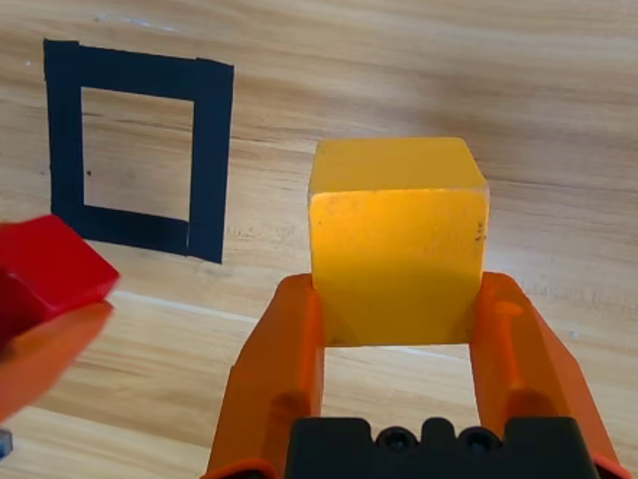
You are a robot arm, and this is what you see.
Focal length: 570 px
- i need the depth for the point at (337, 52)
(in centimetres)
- ~26.8 cm.
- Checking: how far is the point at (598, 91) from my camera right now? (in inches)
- ~9.5 in.
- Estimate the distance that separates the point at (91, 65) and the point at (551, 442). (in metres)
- ~0.294 m.
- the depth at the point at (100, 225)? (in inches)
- ~12.8 in.
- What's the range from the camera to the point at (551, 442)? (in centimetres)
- ~7.5 cm.
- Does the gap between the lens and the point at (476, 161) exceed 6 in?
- Yes.
